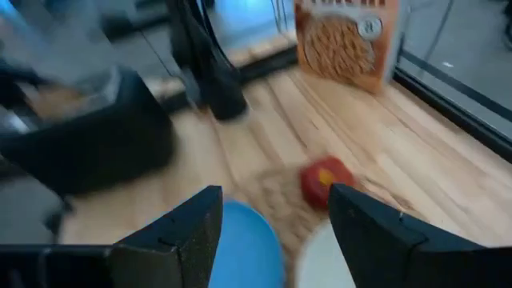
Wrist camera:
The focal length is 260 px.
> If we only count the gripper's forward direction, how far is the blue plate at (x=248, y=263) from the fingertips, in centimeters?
17.2 centimeters
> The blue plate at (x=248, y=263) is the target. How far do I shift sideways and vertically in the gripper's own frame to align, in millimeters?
left: 17 millimeters, down: 213 millimeters
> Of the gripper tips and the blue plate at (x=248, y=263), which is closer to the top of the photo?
the gripper tips
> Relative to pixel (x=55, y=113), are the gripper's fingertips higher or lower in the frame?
lower
